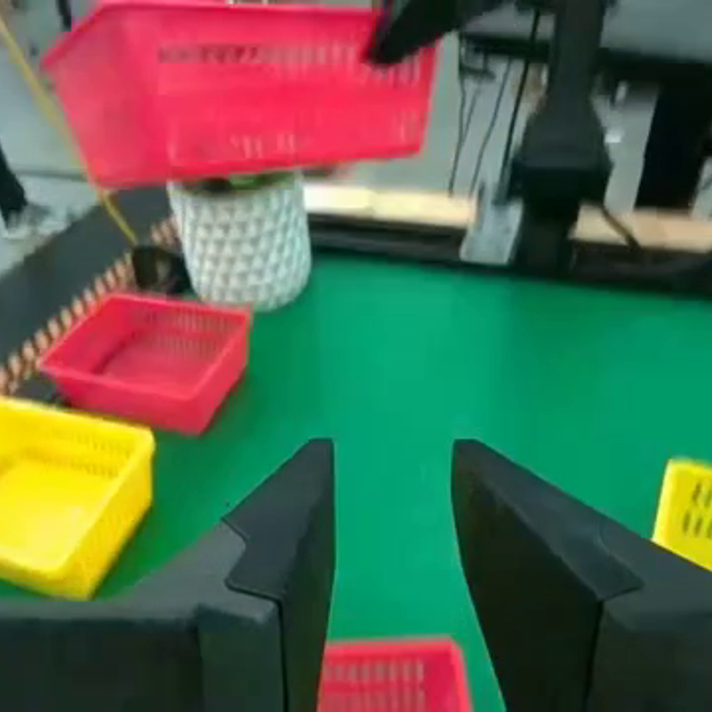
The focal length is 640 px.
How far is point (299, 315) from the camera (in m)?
0.643
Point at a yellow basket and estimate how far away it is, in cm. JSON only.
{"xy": [22, 495], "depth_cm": 47.4}
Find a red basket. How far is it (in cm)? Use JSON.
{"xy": [147, 364], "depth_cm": 58.4}
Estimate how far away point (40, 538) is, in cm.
44.4
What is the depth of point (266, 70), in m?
0.231
